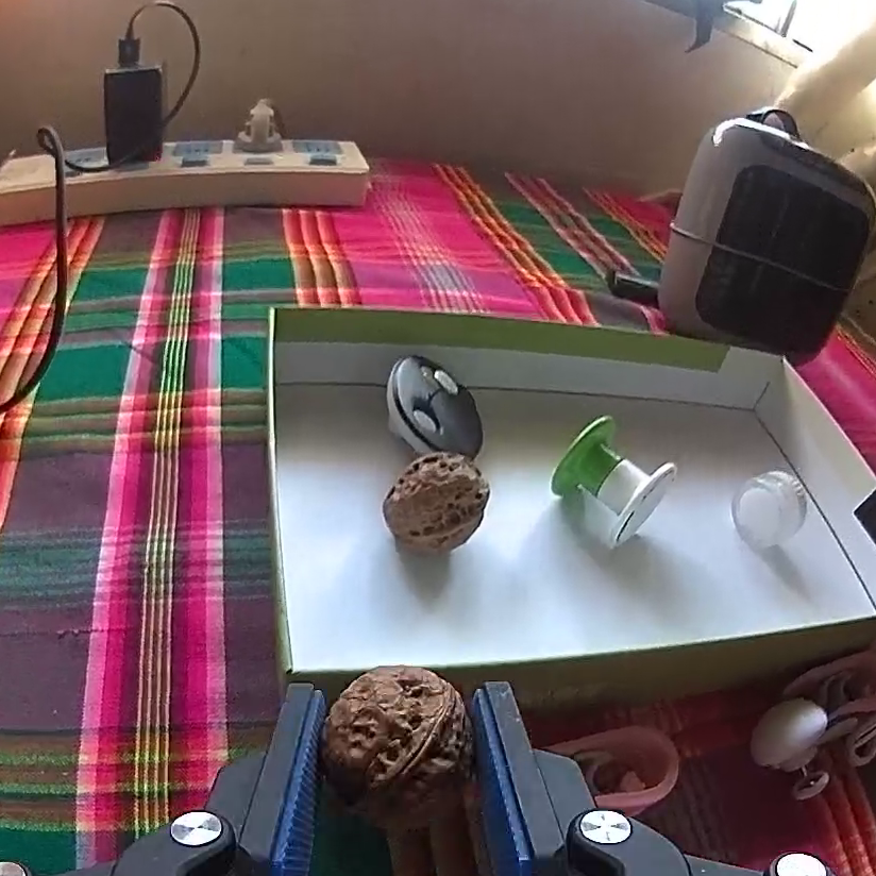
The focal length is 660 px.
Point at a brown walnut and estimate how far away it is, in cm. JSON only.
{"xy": [396, 748], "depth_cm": 10.2}
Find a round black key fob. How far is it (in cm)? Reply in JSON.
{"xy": [433, 406], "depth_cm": 22.1}
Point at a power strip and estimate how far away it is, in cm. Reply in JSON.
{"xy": [183, 174], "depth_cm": 34.2}
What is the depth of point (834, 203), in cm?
25.6
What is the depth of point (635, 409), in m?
0.271
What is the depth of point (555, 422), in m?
0.255
